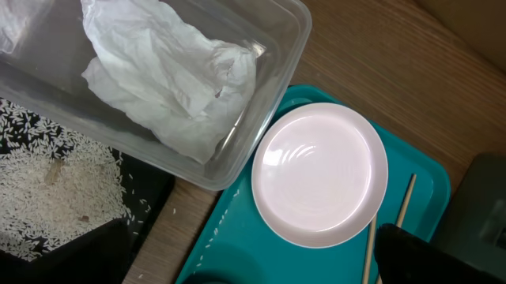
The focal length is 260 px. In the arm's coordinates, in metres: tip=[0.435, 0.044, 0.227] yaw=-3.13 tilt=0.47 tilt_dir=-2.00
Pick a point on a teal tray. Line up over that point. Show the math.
Teal tray: pixel (241, 255)
Going straight down, the gripper lands at: (220, 176)
Offset right in the picture ≈ 0.038 m
Offset up in the picture ≈ -0.120 m
Picture right, in the arm's axes = (cos(yaw), sin(yaw)) = (cos(-3.13), sin(-3.13)) = (-1.000, -0.012)
Picture up, in the arm's axes = (-sin(yaw), cos(yaw)) = (0.012, -1.000)
Move = offset right · picture right + offset up · picture up = 0.038 · (-1.000, -0.012) + (-0.120) · (0.012, -1.000) = (-0.039, 0.120) m
Goal = tip + move = (0.435, 0.044) + (-0.039, 0.120) = (0.396, 0.164) m
Distance to move = √((-0.039)² + 0.120²) = 0.126 m
Lined up already (within 0.02 m)? 0.126 ≥ 0.02, so no
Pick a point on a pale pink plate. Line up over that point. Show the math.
Pale pink plate: pixel (320, 173)
Going straight down, the gripper lands at: (220, 176)
Offset right in the picture ≈ 0.143 m
Offset up in the picture ≈ -0.015 m
Picture right, in the arm's axes = (cos(yaw), sin(yaw)) = (cos(-3.13), sin(-3.13)) = (-1.000, -0.012)
Picture up, in the arm's axes = (-sin(yaw), cos(yaw)) = (0.012, -1.000)
Move = offset right · picture right + offset up · picture up = 0.143 · (-1.000, -0.012) + (-0.015) · (0.012, -1.000) = (-0.143, 0.013) m
Goal = tip + move = (0.435, 0.044) + (-0.143, 0.013) = (0.292, 0.057) m
Distance to move = √((-0.143)² + 0.013²) = 0.144 m
Lined up already (within 0.02 m)? 0.144 ≥ 0.02, so no
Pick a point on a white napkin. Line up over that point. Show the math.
White napkin: pixel (172, 76)
Going straight down, the gripper lands at: (220, 176)
Offset right in the picture ≈ -0.044 m
Offset up in the picture ≈ 0.094 m
Picture right, in the arm's axes = (cos(yaw), sin(yaw)) = (cos(-3.13), sin(-3.13)) = (-1.000, -0.012)
Picture up, in the arm's axes = (-sin(yaw), cos(yaw)) = (0.012, -1.000)
Move = offset right · picture right + offset up · picture up = -0.044 · (-1.000, -0.012) + 0.094 · (0.012, -1.000) = (0.045, -0.093) m
Goal = tip + move = (0.435, 0.044) + (0.045, -0.093) = (0.480, -0.049) m
Distance to move = √(0.045² + (-0.093)²) = 0.103 m
Lined up already (within 0.02 m)? 0.103 ≥ 0.02, so no
